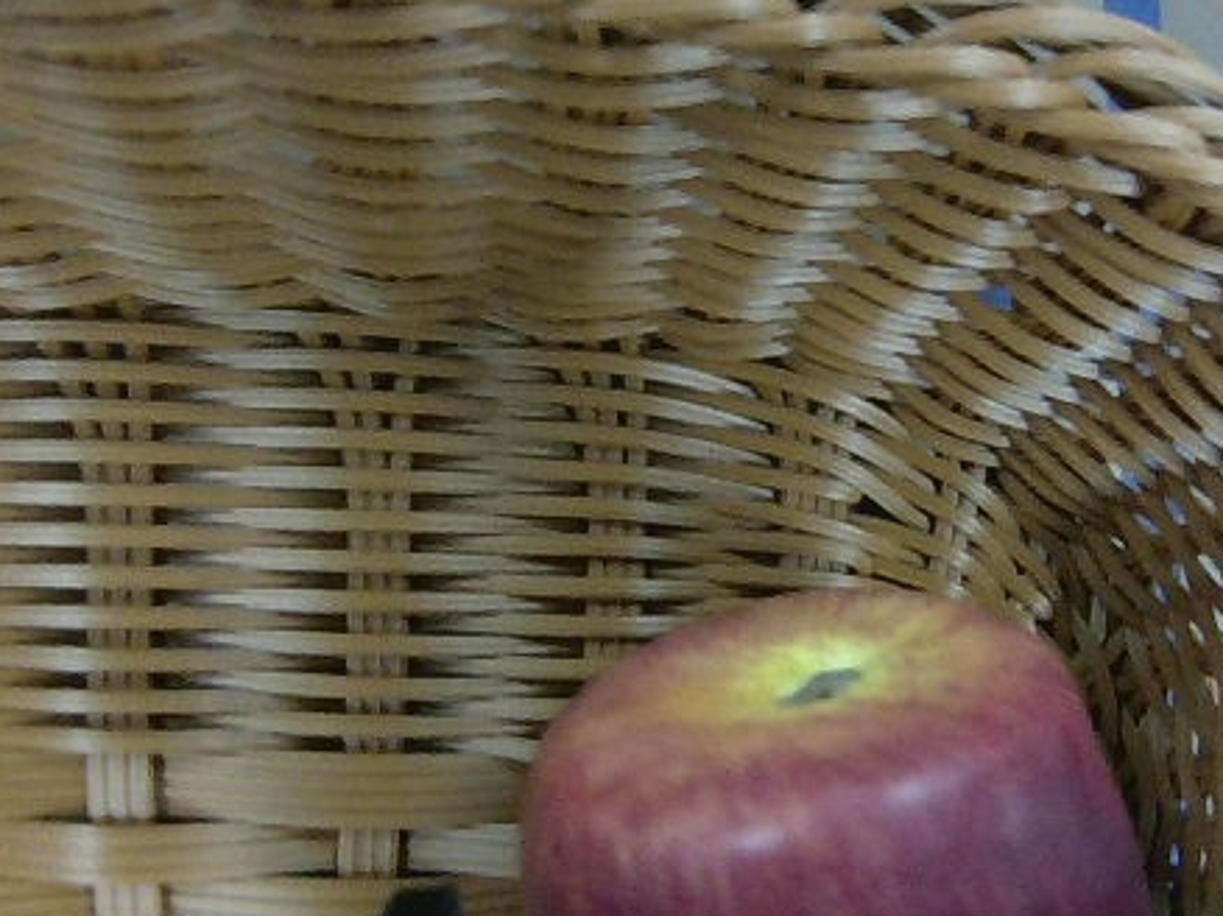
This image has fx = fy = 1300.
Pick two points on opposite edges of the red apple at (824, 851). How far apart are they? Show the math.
Physical span ≈ 7.6 cm
Edge pixels: (526, 851), (1137, 851)
Span in pixels = 1137 - 526 = 611 px
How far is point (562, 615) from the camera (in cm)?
18.9
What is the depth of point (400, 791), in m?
0.185
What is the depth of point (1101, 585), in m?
0.209
